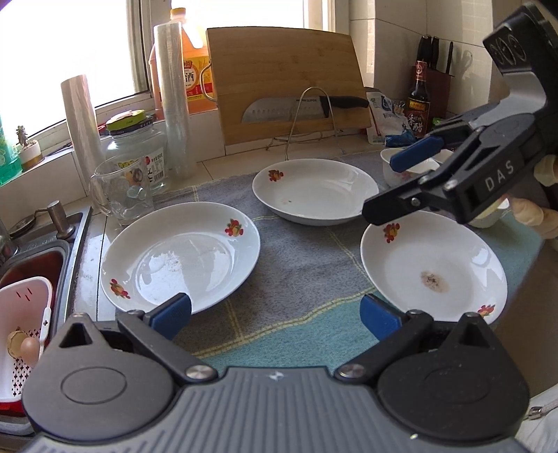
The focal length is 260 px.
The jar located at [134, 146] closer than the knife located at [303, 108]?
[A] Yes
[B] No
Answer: A
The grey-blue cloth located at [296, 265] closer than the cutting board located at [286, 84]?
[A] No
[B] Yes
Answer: B
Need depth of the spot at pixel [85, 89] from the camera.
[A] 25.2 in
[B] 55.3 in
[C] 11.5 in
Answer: C
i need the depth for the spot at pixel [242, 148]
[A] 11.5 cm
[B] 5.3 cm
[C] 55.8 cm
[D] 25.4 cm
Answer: C
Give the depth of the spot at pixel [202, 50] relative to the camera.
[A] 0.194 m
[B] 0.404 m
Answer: B
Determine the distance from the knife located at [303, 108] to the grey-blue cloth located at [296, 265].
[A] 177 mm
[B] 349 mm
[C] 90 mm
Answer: B
